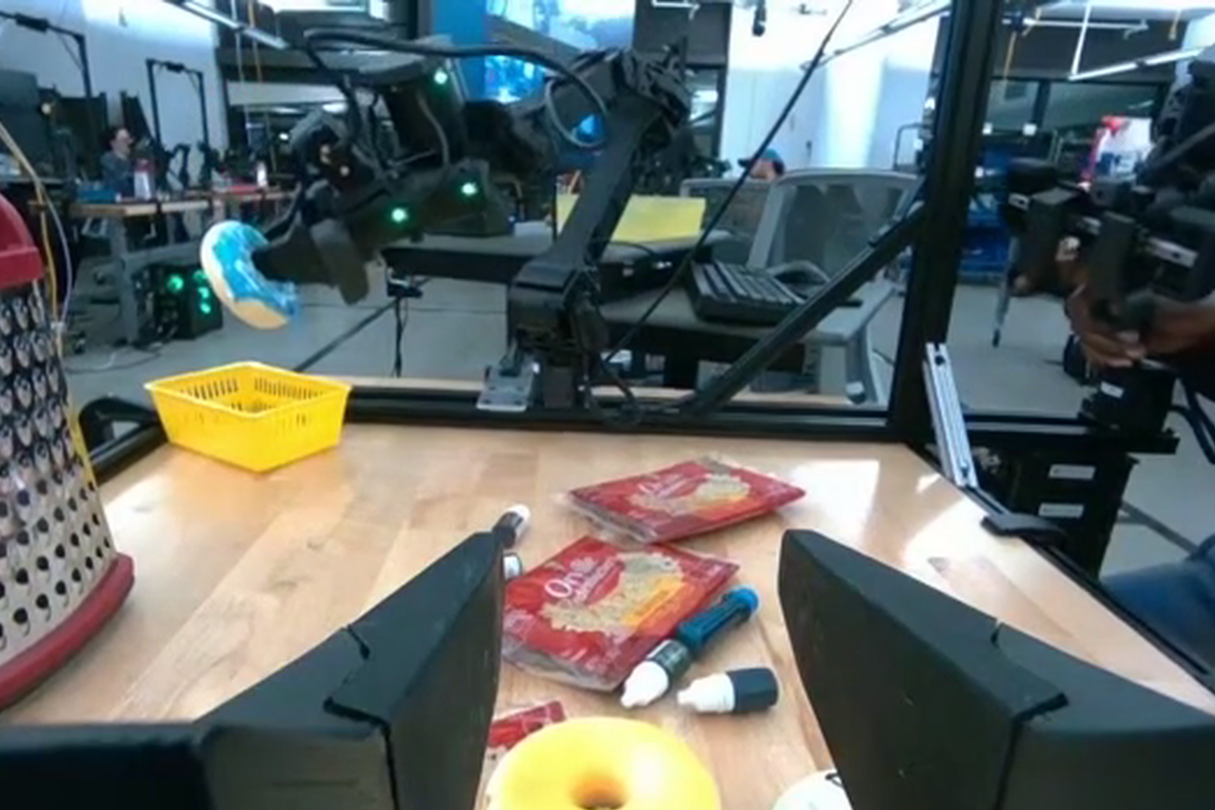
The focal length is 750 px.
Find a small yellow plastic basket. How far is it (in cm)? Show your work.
Pixel: (251, 428)
Endpoints: (150, 392), (339, 436)
Apparent span = sqrt((339 - 150)**2 + (436 - 392)**2) = 194 px
Physical span ~ 16.8 cm
Depth = focal length * physical span / apparent span = 750 * 16.8 / 194 = 64.9 cm
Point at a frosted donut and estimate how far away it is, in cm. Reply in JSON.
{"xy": [601, 776], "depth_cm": 26.6}
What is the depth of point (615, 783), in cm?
26.3
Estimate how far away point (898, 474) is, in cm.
67.0
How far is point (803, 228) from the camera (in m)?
1.67
